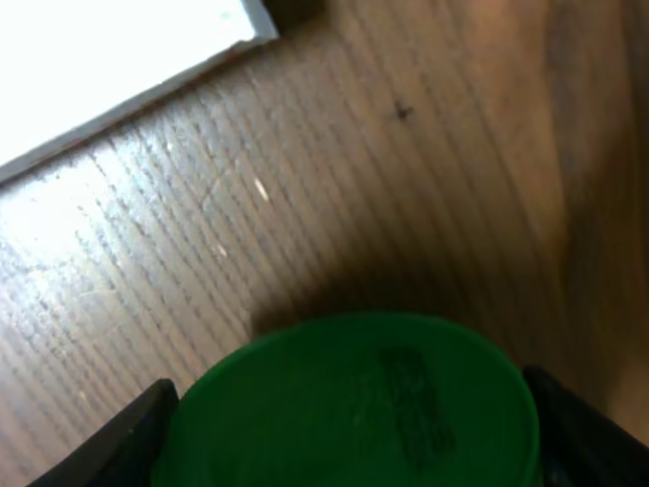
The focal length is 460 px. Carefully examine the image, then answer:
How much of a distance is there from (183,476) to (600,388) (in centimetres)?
11.1

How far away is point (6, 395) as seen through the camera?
13.0 centimetres

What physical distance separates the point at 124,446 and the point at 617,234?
0.370 ft

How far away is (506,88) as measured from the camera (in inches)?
3.91

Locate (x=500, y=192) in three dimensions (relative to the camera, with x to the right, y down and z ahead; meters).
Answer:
(0.042, -0.012, 0.107)

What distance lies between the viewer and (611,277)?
4.45 inches

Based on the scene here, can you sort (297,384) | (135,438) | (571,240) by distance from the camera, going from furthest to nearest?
1. (571,240)
2. (297,384)
3. (135,438)

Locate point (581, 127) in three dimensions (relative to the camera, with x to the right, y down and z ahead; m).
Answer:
(0.058, -0.026, 0.102)

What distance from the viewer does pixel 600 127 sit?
10.1 cm

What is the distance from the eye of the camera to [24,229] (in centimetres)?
11.3

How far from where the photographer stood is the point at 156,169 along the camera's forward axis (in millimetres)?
107

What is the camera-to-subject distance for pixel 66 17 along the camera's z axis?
0.07 metres

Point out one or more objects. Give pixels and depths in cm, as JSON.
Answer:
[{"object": "green-capped container", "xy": [351, 406], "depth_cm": 8.2}]

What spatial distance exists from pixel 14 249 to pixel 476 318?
117 mm

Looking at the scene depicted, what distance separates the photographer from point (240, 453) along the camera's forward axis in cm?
7.7

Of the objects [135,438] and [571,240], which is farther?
[571,240]

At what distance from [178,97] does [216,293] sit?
0.156 ft

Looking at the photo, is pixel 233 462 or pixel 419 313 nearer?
pixel 233 462
